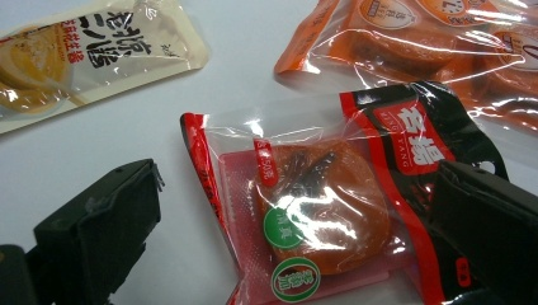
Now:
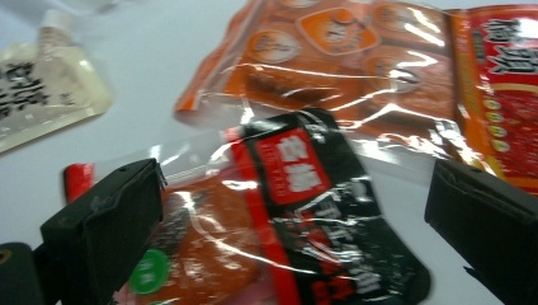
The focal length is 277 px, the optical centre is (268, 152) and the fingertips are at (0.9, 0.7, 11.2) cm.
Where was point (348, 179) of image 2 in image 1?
[474, 158]
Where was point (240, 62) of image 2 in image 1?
[351, 27]
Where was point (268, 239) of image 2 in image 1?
[399, 209]
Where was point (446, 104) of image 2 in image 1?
out of view
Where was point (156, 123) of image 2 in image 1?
[257, 83]
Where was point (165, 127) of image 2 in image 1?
[267, 87]
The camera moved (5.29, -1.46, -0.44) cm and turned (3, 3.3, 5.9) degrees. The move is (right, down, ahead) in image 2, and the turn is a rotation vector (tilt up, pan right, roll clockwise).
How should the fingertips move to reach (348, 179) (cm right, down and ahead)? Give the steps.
In image 1: (474, 158)
Lens distortion: small
Corrected for the turn = (474, 158) rotated by (-3, -3.3, -5.9) degrees = (451, 152)
Parallax in x = 451 − 348 = 103 px
Pixels from centre = 451 − 268 = 183 px
Depth = (focal length × move right − pixels from centre × move ahead) / parallax = (277 × 5.29 − 183 × (-0.44)) / 103 = (1465.33 − (-80.52)) / 103 = 1545.85 / 103 = 15.0 cm
Right of the camera = (x − centre x) × depth / focal length = (348 − 268) × 15.0 / 277 = 4.3 cm
Down from the camera = (y − centre y) × depth / focal length = (179 − 152) × 15.0 / 277 = 1.5 cm
From the fingertips = (right, down, depth) − fingertips = (4.3, 1.5, 15.0) − (0.9, 0.7, 11.2) = (3.4, 0.8, 3.8) cm
Between the fingers? no
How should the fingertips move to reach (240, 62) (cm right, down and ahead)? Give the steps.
In image 1: (351, 27)
Lens distortion: small
Corrected for the turn = (351, 27) rotated by (-3, -3.3, -5.9) degrees = (320, 39)
Parallax in x = 320 − 240 = 80 px
Pixels from centre = 320 − 268 = 52 px
Depth = (focal length × move right − pixels from centre × move ahead) / parallax = (277 × 5.29 − 52 × (-0.44)) / 80 = (1465.33 − (-22.88)) / 80 = 1488.21 / 80 = 18.6 cm
Right of the camera = (x − centre x) × depth / focal length = (240 − 268) × 18.6 / 277 = -1.9 cm
Down from the camera = (y − centre y) × depth / focal length = (62 − 152) × 18.6 / 277 = -6.0 cm
From the fingertips = (right, down, depth) − fingertips = (-1.9, -6.0, 18.6) − (0.9, 0.7, 11.2) = (-2.8, -6.7, 7.4) cm
Between the fingers? no
